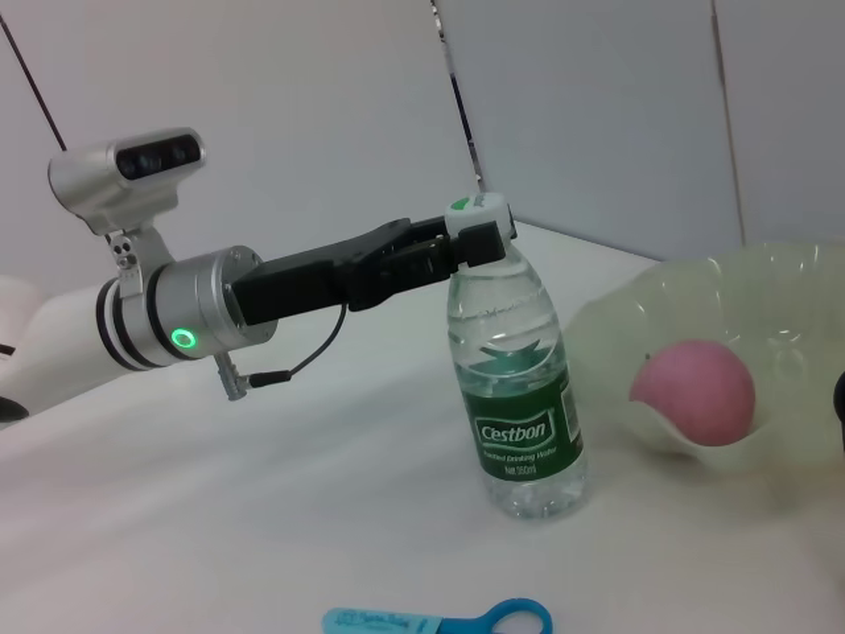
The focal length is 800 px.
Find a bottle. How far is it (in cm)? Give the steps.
Location: (515, 395)
Endpoints: (460, 384), (567, 360)
Apparent span = sqrt((567 - 460)^2 + (384 - 360)^2) = 110 px
Physical span: about 5.6 cm
Distance = focal length * physical span / apparent span = 800 * 5.6 / 110 = 40.7 cm
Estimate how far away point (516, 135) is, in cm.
83.5
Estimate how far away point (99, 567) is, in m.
0.522
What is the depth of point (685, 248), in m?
0.668
